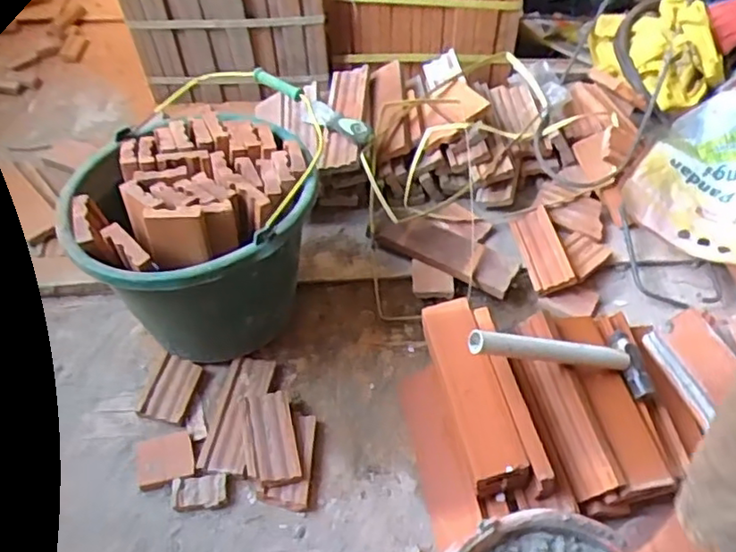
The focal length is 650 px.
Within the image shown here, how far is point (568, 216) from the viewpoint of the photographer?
3.369ft

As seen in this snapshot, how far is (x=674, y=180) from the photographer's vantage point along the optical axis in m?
0.974

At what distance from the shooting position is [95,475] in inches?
30.78

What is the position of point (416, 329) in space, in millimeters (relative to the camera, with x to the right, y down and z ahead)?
(70, 76, 924)

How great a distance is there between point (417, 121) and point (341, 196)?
169 millimetres

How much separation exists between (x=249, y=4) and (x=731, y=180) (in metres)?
0.806

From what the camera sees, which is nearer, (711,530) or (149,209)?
(711,530)

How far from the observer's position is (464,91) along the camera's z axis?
101.7 centimetres

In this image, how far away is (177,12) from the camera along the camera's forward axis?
106.0 centimetres

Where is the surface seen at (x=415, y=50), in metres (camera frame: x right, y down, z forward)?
(0.089, -0.420, 1.201)

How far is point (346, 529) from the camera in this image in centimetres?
76.2

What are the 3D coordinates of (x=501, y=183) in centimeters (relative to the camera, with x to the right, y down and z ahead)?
(21.1, -14.6, 101.8)

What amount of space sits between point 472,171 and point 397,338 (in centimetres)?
28.9

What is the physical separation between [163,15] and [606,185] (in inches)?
30.22

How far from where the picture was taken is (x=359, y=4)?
44.15 inches

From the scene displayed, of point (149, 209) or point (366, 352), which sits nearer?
point (149, 209)

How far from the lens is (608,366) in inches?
30.82

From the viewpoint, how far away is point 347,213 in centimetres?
104.8

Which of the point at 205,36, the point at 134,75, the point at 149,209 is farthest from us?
the point at 134,75

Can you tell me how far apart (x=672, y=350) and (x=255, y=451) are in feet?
1.823

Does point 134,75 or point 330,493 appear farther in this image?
point 134,75

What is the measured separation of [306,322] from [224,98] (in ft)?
1.642

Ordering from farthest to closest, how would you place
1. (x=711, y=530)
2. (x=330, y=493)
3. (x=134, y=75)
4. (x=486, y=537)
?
(x=134, y=75) > (x=330, y=493) > (x=486, y=537) > (x=711, y=530)
